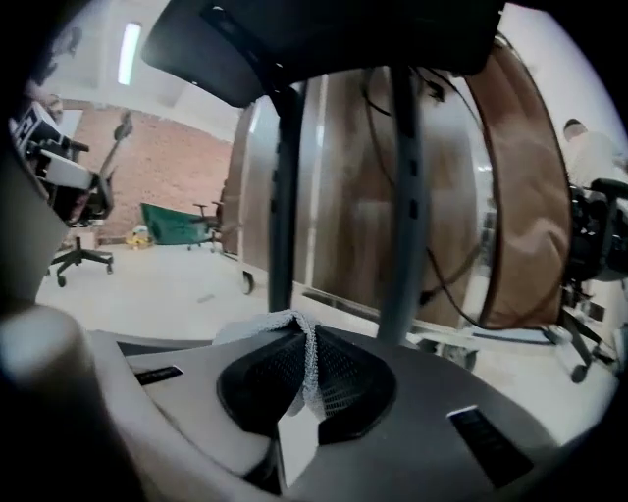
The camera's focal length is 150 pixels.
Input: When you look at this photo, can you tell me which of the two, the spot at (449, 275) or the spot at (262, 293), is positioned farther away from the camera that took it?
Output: the spot at (262, 293)
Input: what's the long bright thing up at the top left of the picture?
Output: it's a tube-shaped ceiling light.
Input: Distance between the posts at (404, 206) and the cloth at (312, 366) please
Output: 19.1 centimeters
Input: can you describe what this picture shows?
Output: it's a fisheye view of an office-like room with a pale floor, a brick wall, wheeled chairs and wood-look panels, with two dark upright posts in the middle and a grey strip with a white tag up close.
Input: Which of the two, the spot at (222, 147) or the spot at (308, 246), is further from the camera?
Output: the spot at (222, 147)
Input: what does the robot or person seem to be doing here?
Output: it looks like they're handling a grey, knitted-looking strip with a white tag, though the exact goal isn't clear.
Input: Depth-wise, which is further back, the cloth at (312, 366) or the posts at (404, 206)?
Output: the posts
